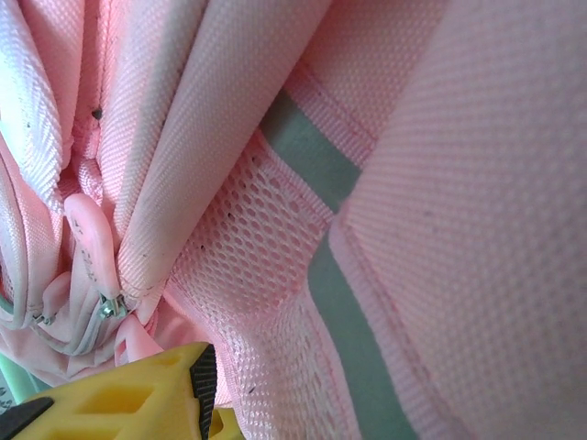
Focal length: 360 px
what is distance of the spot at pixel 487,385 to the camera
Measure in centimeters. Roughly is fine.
5 centimeters

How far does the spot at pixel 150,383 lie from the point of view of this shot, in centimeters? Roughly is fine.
7 centimeters

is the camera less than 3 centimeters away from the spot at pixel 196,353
no

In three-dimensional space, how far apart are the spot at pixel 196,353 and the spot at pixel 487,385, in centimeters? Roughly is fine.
6 centimeters

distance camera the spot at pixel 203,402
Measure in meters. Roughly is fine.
0.08 meters

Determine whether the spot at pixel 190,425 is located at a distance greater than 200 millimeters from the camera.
no

